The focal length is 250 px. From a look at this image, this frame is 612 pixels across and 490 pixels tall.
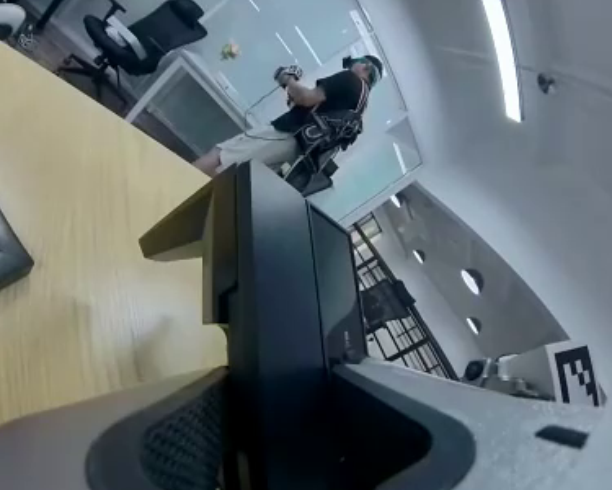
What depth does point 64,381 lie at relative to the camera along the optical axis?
8.5 cm

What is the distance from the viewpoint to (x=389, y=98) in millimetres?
2735

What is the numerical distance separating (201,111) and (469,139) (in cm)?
365.0

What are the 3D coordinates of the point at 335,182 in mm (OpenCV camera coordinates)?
(413, -868, 3360)

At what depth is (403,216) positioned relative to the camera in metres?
5.594

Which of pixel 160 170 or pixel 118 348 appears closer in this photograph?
pixel 118 348

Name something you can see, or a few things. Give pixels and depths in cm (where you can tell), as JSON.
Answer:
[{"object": "yellow table", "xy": [79, 187], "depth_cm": 15.8}, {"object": "telephone", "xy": [278, 301]}]

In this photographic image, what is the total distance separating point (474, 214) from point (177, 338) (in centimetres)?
355.7

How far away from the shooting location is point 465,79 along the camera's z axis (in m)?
2.442

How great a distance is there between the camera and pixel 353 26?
2.068 meters

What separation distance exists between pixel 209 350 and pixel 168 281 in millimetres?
76

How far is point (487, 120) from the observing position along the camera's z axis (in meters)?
2.659

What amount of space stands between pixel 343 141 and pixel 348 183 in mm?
2114

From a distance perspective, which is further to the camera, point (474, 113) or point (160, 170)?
point (474, 113)

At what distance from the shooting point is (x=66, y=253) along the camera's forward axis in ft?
0.406

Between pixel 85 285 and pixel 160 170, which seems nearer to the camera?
pixel 85 285

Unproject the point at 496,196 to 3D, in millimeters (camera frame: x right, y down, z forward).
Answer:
(2509, -627, 2836)

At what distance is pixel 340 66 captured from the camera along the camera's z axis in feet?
7.617
